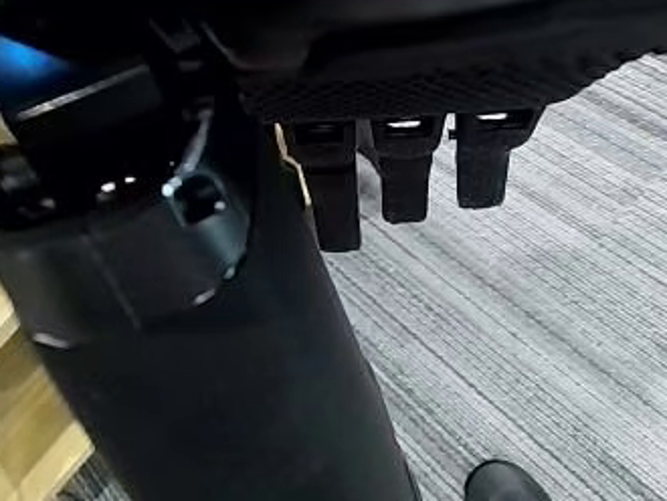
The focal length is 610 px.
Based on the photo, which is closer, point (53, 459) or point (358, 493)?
point (358, 493)

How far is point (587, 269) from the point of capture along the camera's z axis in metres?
0.60

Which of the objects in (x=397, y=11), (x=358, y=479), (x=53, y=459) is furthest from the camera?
(x=53, y=459)

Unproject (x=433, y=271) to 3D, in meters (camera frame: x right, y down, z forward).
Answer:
(0.106, 0.022, 0.642)

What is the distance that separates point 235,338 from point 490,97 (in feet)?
0.12

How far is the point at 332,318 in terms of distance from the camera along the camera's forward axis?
75 mm

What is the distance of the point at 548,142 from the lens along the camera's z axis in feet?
2.13

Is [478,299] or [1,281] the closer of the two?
[1,281]

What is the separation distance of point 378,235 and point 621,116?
27.9 cm

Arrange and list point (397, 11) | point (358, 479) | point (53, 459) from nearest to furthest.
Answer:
1. point (397, 11)
2. point (358, 479)
3. point (53, 459)

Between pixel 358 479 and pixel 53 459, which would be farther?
pixel 53 459

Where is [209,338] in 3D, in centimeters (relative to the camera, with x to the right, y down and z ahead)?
(-1.3, 0.9, 6.2)

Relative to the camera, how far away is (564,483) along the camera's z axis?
0.55 meters

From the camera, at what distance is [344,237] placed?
0.15 m

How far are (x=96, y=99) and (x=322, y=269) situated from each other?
0.03 m

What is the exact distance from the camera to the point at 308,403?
7.0 cm

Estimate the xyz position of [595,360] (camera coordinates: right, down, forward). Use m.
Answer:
(0.247, 0.103, 0.572)

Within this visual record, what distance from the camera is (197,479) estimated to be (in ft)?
0.23

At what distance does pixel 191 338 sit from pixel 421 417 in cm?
57.1

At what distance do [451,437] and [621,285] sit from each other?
0.718 feet

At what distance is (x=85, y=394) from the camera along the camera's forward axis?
0.211ft

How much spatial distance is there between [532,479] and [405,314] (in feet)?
0.65

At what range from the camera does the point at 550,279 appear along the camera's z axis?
60.6 centimetres
